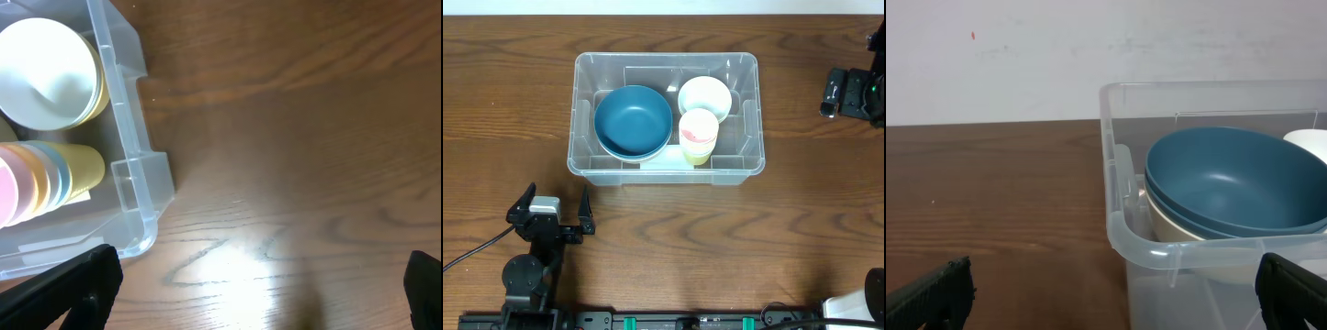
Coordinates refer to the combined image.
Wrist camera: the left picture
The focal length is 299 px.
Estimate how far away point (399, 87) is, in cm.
38.2
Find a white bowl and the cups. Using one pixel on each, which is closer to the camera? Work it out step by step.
White bowl: at (46, 74), depth ≈ 34.7 cm
Cups: at (22, 183), depth ≈ 24.7 cm
Comparison: 24.7 < 34.7
Closer: cups
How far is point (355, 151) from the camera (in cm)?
39.3
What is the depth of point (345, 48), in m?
0.378
